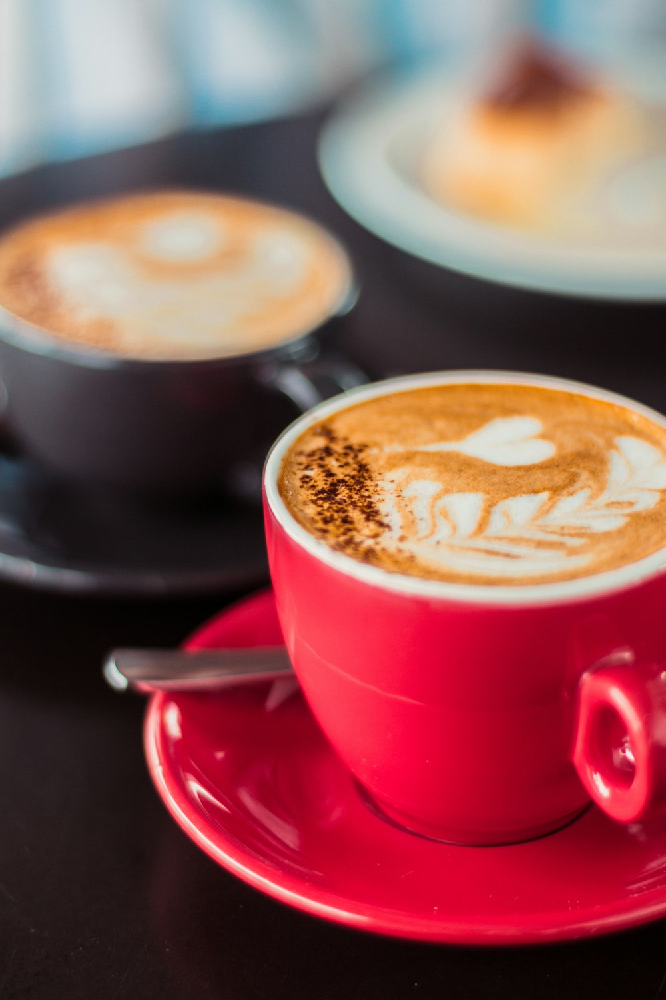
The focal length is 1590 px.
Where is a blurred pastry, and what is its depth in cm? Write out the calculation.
Pixel: (529, 141)
Edges: (425, 187), (627, 97)
Size in pixels = √((627 - 425)² + (187 - 97)²) = 221 px
Real size ≈ 8.3 cm
Distance from the camera = focal length · real size / size in pixels = 1590 · 8.3 / 221 = 59.7 cm
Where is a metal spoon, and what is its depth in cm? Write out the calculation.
Pixel: (192, 668)
Edges: (102, 672), (290, 664)
Size in pixels = √((290 - 102)² + (672 - 664)²) = 188 px
Real size ≈ 3.7 cm
Distance from the camera = focal length · real size / size in pixels = 1590 · 3.7 / 188 = 31.3 cm
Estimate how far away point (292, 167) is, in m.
0.568
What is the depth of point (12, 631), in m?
0.344
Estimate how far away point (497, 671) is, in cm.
27.0
